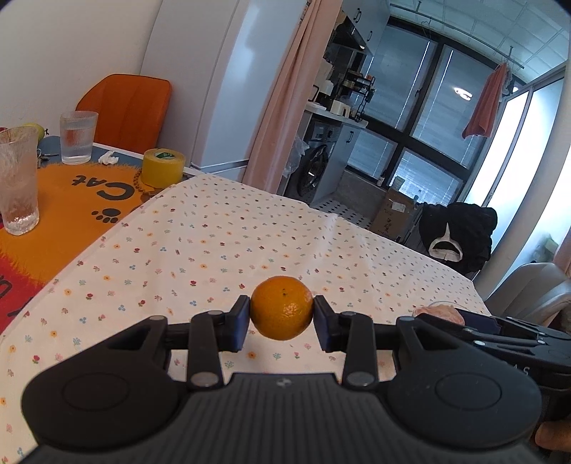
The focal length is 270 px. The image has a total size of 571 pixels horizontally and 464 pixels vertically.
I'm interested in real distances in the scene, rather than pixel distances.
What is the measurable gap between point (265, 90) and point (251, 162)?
0.346 meters

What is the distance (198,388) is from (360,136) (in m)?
2.979

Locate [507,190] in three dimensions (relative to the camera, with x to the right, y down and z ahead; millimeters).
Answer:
(1475, -319, 1261)

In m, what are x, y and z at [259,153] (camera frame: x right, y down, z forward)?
(-0.112, -0.403, 1.209)

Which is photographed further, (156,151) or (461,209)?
(461,209)

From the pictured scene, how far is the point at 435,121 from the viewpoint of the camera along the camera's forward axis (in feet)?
7.268

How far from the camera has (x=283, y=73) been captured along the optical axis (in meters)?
1.011

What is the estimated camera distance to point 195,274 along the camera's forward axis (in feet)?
0.944

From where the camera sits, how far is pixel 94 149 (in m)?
0.470

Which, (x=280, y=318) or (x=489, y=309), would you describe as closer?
(x=280, y=318)

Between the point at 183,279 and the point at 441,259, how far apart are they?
4.086 ft

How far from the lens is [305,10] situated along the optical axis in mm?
868

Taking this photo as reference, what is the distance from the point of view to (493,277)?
1054mm

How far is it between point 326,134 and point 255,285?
1.704m

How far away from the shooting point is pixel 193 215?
0.382 meters

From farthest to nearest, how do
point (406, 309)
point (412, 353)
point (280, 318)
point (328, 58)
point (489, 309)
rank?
point (328, 58)
point (489, 309)
point (406, 309)
point (280, 318)
point (412, 353)

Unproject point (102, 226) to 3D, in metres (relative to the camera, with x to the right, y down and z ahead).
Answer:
(-0.240, -0.016, 0.294)

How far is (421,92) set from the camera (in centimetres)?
217.6

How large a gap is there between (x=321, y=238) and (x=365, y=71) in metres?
2.847

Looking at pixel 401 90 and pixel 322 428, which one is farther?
pixel 401 90

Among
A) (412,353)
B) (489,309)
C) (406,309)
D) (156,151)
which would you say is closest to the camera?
(412,353)

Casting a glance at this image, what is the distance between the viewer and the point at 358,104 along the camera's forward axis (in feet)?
8.082

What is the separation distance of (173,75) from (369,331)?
1.118m
